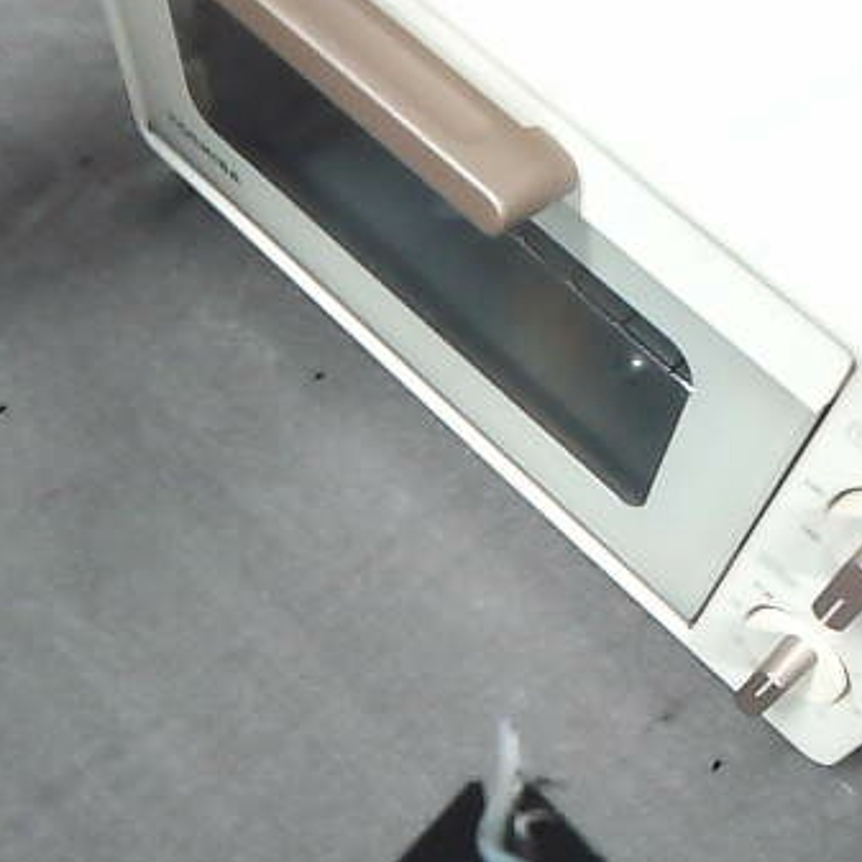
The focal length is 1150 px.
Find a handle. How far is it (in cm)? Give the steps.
Location: (497, 170)
Edge pixels: (353, 118), (418, 42)
Apparent size = √((418 - 353)² + (118 - 42)²) = 100 px
True size ≈ 2.4 cm
Distance from the camera = focal length × true size / apparent size = 1150 × 2.4 / 100 = 27.6 cm
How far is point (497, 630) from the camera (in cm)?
42.6
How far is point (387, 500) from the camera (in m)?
0.443
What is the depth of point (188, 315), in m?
0.466
